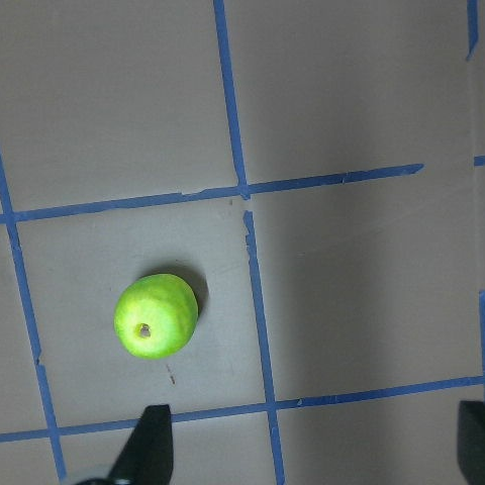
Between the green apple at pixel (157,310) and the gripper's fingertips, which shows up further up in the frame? the green apple at pixel (157,310)
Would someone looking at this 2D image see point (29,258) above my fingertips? yes
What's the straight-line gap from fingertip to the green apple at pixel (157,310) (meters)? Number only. 0.296
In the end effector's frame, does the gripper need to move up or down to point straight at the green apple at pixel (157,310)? down
